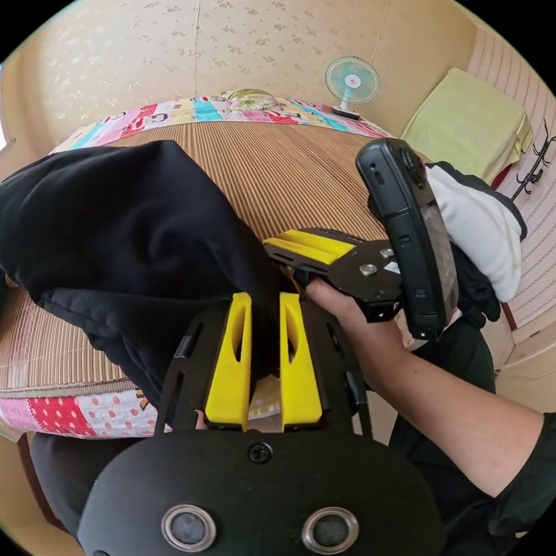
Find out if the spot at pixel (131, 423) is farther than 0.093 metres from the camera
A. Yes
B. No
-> A.
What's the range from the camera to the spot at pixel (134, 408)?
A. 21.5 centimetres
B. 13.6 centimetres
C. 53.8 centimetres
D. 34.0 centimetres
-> B.
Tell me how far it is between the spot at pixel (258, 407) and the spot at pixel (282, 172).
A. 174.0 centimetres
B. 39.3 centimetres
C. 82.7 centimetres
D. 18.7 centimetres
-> B.
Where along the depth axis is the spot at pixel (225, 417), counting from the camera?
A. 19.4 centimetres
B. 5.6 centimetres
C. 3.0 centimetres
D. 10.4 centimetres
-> B.
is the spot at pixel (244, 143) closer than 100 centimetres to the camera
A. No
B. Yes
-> B.
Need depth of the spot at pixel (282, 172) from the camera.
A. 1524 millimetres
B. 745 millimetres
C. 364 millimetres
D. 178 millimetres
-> C.
